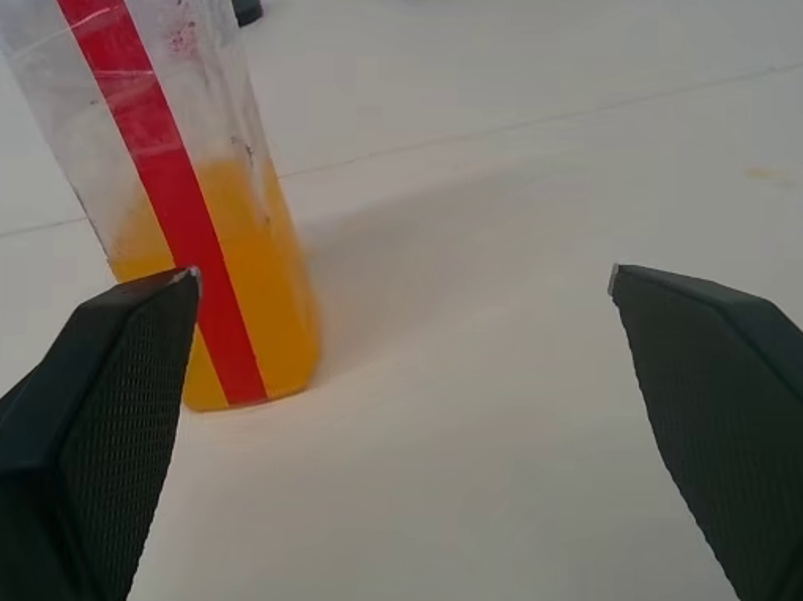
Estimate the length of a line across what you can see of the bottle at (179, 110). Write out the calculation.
Real size ≈ 4.8 cm
Edge pixels: (52, 148), (252, 90)
Apparent size = √((252 − 52)² + (148 − 90)²) = 208 px
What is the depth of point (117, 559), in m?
0.068
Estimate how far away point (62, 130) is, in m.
0.134
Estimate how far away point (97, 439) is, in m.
0.064
